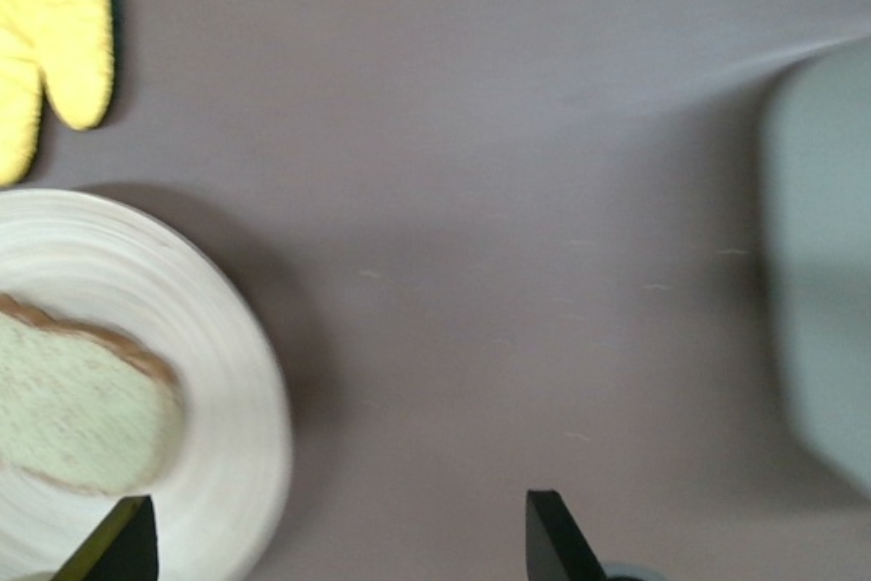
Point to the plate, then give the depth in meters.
(226, 419), 0.39 m
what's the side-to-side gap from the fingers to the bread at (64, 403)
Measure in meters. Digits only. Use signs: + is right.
-0.19
